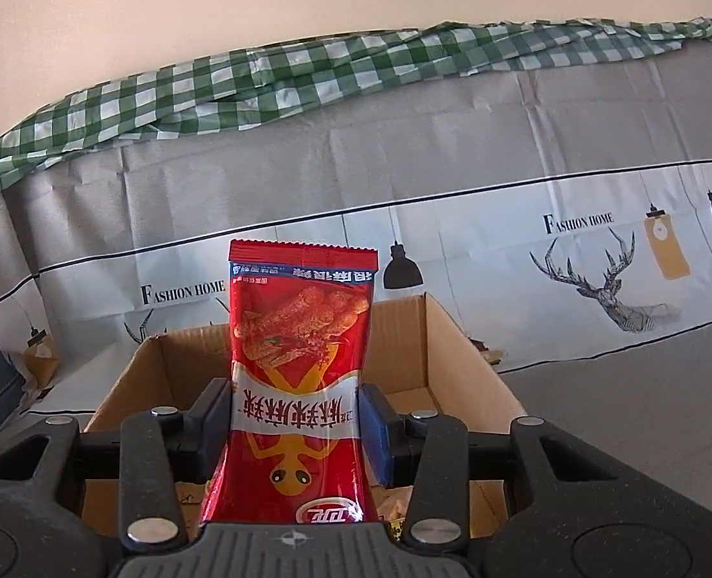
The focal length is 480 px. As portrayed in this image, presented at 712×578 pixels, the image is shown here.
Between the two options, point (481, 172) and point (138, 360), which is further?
point (481, 172)

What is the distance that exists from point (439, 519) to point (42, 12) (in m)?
1.118

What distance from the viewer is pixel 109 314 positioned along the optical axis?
0.665 m

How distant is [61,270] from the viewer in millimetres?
646

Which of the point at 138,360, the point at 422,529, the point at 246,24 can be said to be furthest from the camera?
the point at 246,24

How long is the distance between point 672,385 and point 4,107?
124.8cm

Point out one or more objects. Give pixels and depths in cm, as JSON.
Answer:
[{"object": "red snack bag", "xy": [297, 362], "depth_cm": 13.4}]

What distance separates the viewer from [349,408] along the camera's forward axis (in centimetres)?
13.2

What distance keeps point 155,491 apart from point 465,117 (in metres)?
0.739

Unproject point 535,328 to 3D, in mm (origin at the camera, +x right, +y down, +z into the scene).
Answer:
(252, 55, 638)

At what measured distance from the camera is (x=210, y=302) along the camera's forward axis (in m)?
0.700

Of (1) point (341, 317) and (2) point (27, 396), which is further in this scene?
(2) point (27, 396)

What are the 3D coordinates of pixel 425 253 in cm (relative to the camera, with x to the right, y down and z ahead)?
(10.3, -5.3, 70.7)

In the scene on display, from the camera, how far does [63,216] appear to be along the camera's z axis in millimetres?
649

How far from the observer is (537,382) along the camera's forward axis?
521 mm

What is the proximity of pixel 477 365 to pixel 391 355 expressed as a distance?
0.511 ft

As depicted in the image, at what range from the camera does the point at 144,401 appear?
0.401 metres

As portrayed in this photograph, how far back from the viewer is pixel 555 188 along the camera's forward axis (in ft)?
2.326
